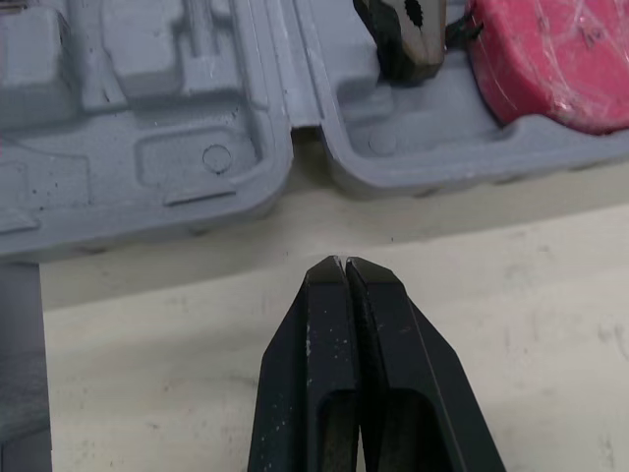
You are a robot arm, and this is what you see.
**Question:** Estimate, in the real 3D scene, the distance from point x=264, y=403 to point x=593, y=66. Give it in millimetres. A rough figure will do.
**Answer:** Going straight from point x=264, y=403 to point x=593, y=66 covers 114 mm.

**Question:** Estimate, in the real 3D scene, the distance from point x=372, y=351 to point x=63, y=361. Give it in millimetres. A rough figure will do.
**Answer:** Going straight from point x=372, y=351 to point x=63, y=361 covers 77 mm.

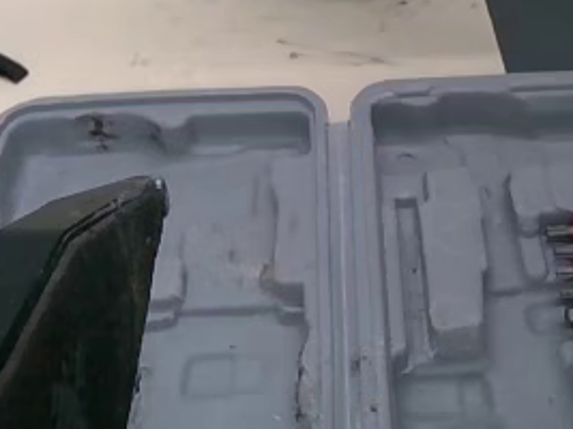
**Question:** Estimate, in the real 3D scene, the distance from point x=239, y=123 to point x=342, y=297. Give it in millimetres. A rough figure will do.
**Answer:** Going straight from point x=239, y=123 to point x=342, y=297 covers 83 mm.

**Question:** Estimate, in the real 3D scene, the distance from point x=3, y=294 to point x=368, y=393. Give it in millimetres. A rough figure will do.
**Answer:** Going straight from point x=3, y=294 to point x=368, y=393 covers 174 mm.

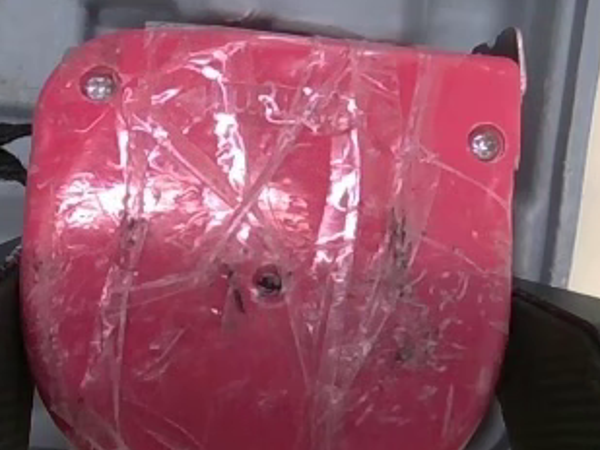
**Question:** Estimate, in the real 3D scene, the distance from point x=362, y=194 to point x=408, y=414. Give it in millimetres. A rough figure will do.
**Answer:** Going straight from point x=362, y=194 to point x=408, y=414 covers 25 mm.

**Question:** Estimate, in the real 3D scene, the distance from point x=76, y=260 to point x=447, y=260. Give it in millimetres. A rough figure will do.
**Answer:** Going straight from point x=76, y=260 to point x=447, y=260 covers 42 mm.

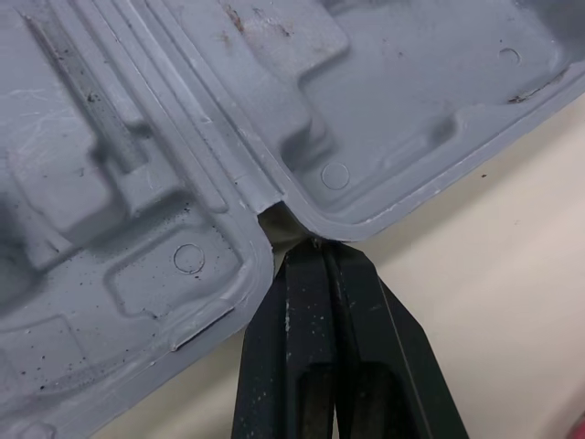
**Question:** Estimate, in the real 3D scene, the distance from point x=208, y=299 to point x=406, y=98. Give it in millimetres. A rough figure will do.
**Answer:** Going straight from point x=208, y=299 to point x=406, y=98 covers 86 mm.

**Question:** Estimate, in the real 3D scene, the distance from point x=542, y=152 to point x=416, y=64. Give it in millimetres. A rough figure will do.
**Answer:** Going straight from point x=542, y=152 to point x=416, y=64 covers 49 mm.

